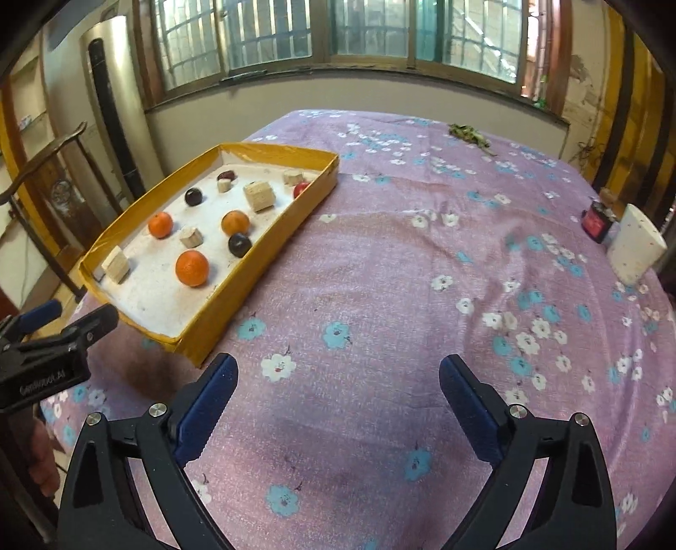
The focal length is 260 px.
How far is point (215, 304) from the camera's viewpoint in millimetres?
177

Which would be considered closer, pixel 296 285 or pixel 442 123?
pixel 296 285

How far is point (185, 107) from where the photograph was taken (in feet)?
3.990

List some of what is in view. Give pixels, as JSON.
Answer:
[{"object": "white cup", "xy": [636, 245]}]

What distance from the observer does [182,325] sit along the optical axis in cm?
20.0

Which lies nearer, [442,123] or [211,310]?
[211,310]

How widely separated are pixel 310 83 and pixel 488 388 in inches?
57.19

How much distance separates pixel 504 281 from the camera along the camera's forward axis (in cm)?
22.1

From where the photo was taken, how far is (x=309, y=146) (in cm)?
44.7

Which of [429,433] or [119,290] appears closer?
[429,433]

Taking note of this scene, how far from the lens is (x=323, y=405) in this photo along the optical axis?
0.161 metres

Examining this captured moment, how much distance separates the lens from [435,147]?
44.8 cm

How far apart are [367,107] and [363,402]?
4.416 ft

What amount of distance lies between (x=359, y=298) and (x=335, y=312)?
0.082 feet

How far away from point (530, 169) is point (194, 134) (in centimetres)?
186.0

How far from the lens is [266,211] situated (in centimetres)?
30.2

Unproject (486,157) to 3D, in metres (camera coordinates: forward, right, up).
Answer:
(0.433, 0.315, 0.262)

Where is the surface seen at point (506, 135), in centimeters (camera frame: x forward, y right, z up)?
(96.2, 87.9, 75.6)
